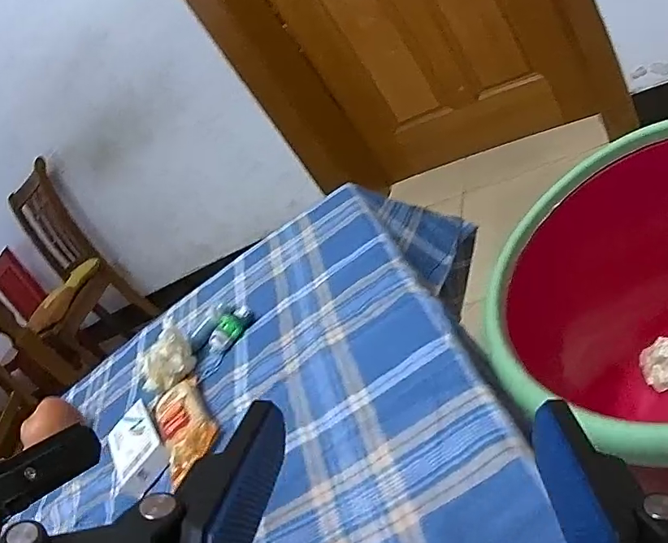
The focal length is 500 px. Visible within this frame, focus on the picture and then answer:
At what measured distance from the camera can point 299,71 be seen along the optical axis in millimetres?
1501

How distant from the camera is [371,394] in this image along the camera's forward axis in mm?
279

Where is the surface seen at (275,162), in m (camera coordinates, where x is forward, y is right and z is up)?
(1.588, -0.195, 0.349)

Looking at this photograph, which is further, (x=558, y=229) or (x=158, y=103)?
(x=158, y=103)

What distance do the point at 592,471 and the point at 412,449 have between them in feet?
0.539

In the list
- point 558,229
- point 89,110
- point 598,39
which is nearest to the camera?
point 558,229

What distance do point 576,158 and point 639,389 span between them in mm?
1044

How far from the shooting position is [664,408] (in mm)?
380

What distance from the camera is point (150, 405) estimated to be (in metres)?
0.438

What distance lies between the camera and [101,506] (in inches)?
14.06

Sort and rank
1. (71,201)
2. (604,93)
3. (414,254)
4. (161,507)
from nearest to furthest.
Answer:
(161,507) → (414,254) → (604,93) → (71,201)

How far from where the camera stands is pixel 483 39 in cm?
135.3

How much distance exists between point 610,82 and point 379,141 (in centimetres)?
81.5

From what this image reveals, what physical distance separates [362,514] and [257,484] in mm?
145

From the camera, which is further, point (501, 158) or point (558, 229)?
point (501, 158)

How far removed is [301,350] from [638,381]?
0.328 metres

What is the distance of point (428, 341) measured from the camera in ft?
0.933

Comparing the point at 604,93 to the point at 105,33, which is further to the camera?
the point at 105,33

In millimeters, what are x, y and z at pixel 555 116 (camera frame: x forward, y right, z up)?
(1434, 696, 505)

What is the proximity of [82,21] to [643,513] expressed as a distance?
1811 mm

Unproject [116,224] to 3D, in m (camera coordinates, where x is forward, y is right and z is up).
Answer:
(1.940, -0.912, 0.194)

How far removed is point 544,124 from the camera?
1462 mm

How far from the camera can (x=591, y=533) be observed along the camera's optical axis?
0.227ft
